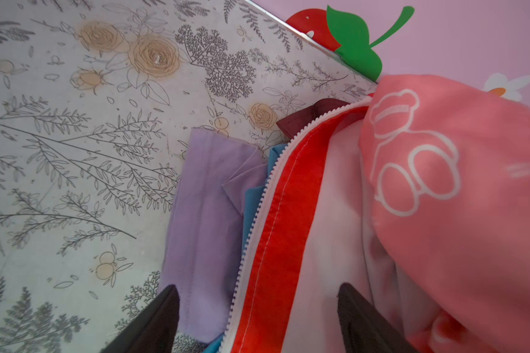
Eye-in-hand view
<question>How much lateral travel brings the tool tip in line with the cloth at [224, 167]? Answer in a sentence.</question>
<answer>Seen from the wrist camera, the cloth at [224, 167] is offset from the fingertips by 1 inch left.</answer>
<question>What is the depth gap between the gripper fingertips and the cloth at [224, 167], along the approach direction only? Answer in a sentence.</question>
<answer>Measured along the approach axis, the fingertips are short of the cloth at [224, 167] by 4 inches.</answer>
